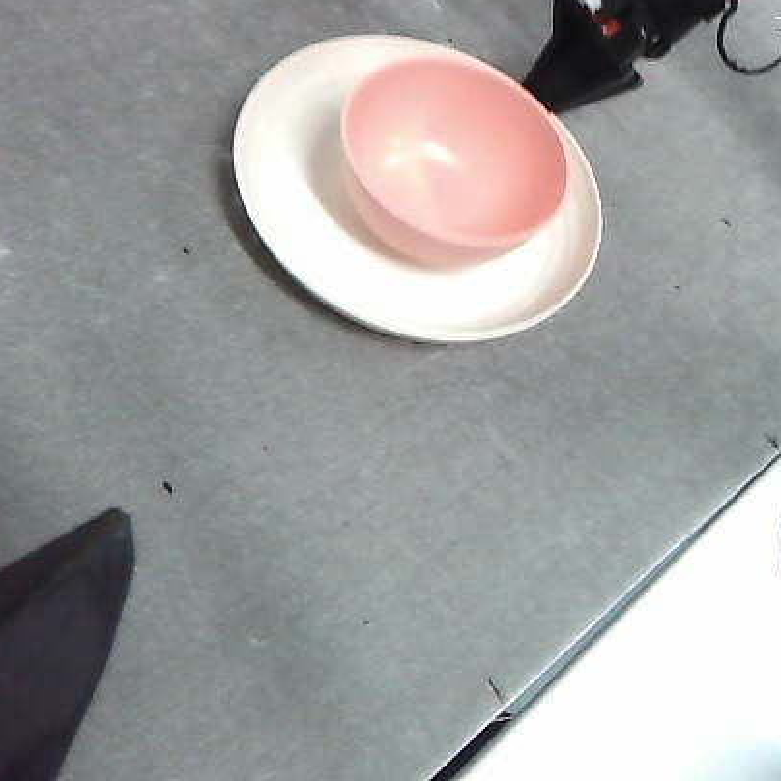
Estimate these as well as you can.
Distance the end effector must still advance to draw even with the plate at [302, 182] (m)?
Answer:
0.357
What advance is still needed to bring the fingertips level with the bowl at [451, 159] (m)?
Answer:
0.395
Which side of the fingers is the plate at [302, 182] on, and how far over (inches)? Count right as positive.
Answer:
-3.4
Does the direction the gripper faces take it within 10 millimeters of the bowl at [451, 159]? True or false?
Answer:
False.
